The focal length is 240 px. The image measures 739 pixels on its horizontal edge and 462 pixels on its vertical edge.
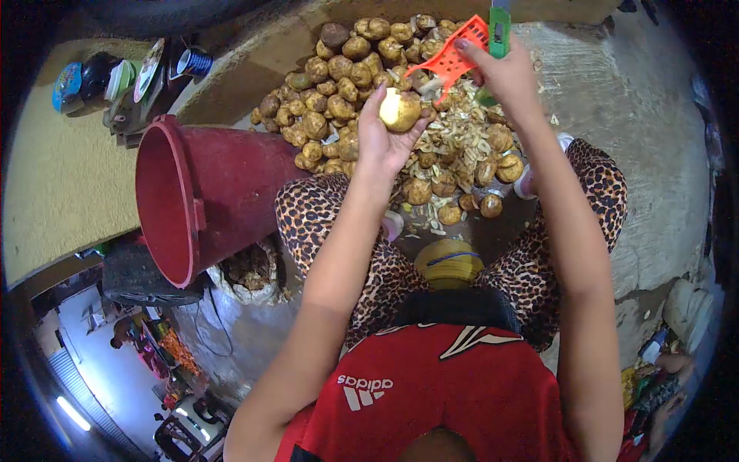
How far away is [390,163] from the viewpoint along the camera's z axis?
29.2 centimetres

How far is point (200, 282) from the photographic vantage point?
3.603 feet

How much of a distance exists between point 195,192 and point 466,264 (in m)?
0.591

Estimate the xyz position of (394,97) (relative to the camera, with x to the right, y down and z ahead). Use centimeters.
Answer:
(3.4, -16.8, 26.9)

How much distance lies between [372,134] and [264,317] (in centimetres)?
119.1

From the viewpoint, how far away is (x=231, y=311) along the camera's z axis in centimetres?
124.9

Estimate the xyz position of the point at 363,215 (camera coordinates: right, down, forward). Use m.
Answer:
(-0.006, -0.018, 0.298)

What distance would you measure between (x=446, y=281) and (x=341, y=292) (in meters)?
0.250

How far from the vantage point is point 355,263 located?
311 mm

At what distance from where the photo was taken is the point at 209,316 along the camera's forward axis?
1374mm

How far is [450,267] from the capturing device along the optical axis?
496 mm

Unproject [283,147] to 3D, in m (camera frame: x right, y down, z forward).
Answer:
(-0.277, -0.271, 0.716)

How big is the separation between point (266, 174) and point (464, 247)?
0.620 m

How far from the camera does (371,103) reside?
27.0cm

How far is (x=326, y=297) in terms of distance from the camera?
30.1 centimetres

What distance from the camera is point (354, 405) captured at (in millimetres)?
168
